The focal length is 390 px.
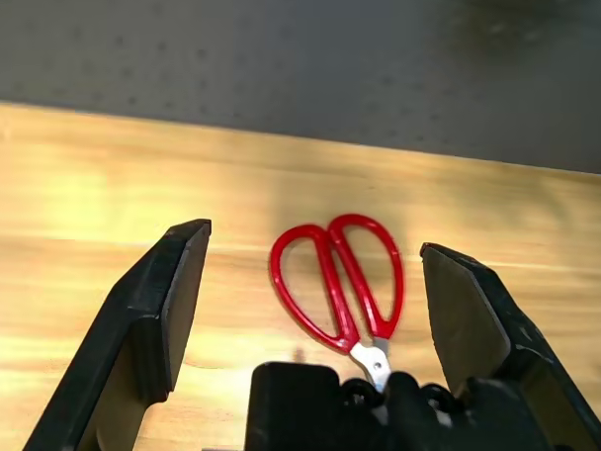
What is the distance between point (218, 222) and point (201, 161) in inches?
1.93

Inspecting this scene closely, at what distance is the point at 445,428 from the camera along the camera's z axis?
0.06m

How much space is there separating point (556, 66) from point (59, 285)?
333mm

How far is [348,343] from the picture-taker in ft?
0.74

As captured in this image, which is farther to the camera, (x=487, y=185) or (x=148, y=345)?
(x=487, y=185)

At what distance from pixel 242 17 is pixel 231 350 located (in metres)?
0.18

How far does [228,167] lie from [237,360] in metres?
0.13

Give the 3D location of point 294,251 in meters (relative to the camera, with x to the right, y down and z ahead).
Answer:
(-0.005, 0.017, 0.256)

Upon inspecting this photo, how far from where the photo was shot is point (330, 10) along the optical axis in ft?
0.68

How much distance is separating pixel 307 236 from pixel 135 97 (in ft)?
0.47

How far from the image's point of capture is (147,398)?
8.0cm

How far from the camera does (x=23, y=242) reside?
9.25 inches

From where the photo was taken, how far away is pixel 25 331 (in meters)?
0.21

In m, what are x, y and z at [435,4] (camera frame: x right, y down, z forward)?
(0.072, -0.118, 0.207)

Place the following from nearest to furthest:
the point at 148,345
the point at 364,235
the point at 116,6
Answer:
the point at 148,345, the point at 116,6, the point at 364,235

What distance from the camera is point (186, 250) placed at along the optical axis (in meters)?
0.09

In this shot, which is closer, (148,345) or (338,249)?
(148,345)

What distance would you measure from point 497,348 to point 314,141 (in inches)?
9.30

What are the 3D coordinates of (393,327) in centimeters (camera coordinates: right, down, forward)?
(5.6, 6.1, 23.4)

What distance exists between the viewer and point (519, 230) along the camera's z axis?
0.28 meters

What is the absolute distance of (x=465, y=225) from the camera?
278 mm

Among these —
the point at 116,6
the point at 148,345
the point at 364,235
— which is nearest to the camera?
the point at 148,345

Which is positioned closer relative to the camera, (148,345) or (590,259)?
(148,345)
